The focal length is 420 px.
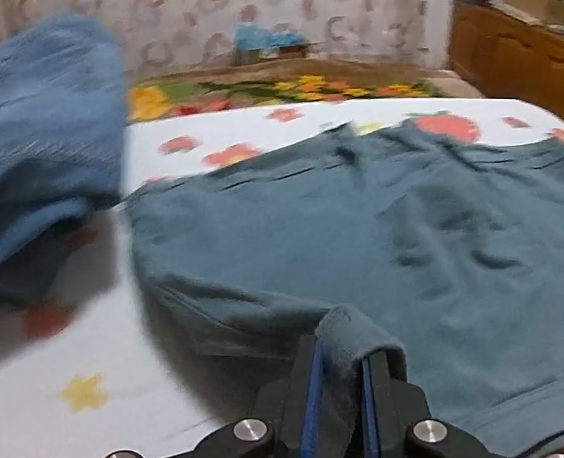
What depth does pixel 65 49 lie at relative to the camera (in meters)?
0.299

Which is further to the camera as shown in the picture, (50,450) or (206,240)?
(206,240)

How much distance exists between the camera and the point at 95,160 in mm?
212

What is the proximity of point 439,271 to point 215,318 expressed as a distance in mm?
129

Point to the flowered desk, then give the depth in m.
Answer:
(31, 404), 0.171 m

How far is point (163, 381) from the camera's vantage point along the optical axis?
185 millimetres

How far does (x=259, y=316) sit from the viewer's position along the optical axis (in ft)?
0.506

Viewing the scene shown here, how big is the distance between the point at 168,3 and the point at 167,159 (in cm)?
187.7

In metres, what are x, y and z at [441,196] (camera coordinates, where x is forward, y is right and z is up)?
(0.259, 0.102, 0.022)

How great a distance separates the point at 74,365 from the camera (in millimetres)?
191

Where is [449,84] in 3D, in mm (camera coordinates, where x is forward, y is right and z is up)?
(1355, 579, 522)

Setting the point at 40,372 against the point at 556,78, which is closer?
the point at 40,372

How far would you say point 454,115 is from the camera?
424mm

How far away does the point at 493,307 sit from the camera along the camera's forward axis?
8.04 inches

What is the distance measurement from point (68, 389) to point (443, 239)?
0.745 feet

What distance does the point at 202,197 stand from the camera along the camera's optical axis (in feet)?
0.952

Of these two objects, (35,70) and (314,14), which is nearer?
(35,70)

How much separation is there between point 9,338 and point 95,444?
94 millimetres
